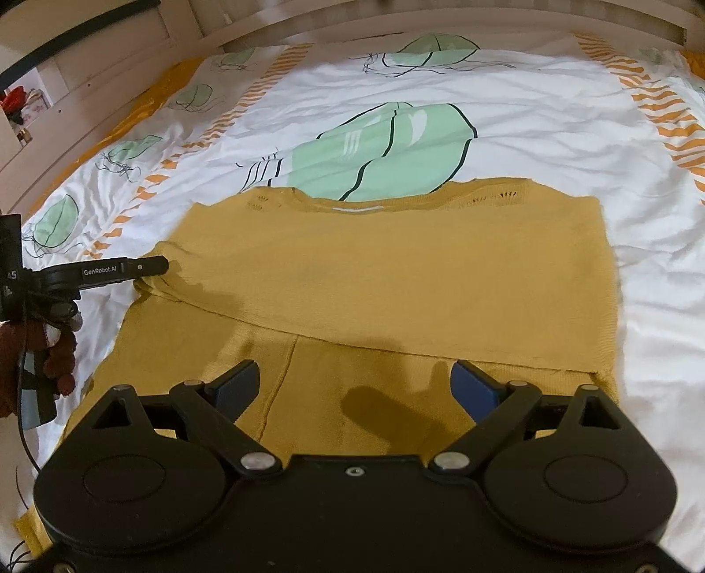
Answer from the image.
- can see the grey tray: false
- depth at the white sheet @ x=507, y=132: 29.4 centimeters
